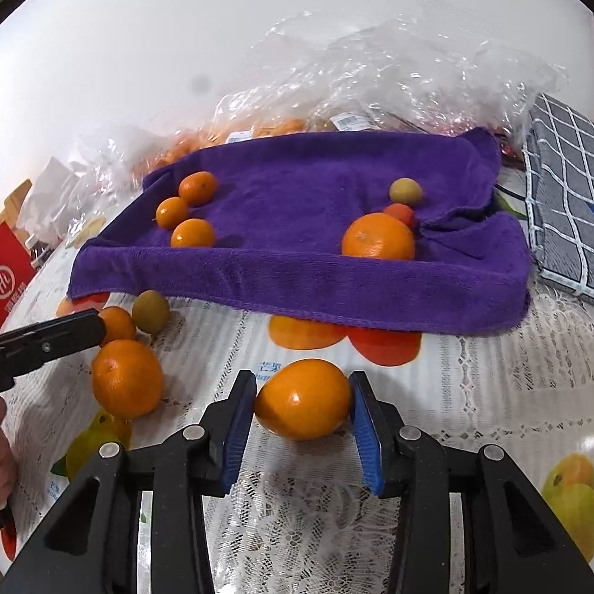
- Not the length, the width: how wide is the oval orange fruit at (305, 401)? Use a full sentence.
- The true width of the oval orange fruit at (305, 401) is 3.6 cm.
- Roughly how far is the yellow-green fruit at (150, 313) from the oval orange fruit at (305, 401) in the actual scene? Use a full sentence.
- The vector from the yellow-green fruit at (150, 313) to the oval orange fruit at (305, 401) has a length of 11.9 cm.
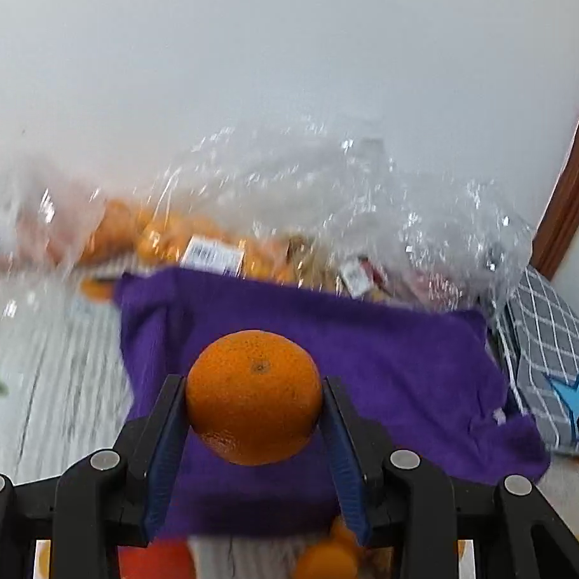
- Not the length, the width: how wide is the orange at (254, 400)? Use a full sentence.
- The true width of the orange at (254, 400) is 3.9 cm.
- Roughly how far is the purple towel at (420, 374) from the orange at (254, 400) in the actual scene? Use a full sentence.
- The vector from the purple towel at (420, 374) to the orange at (254, 400) has a length of 30.3 cm.
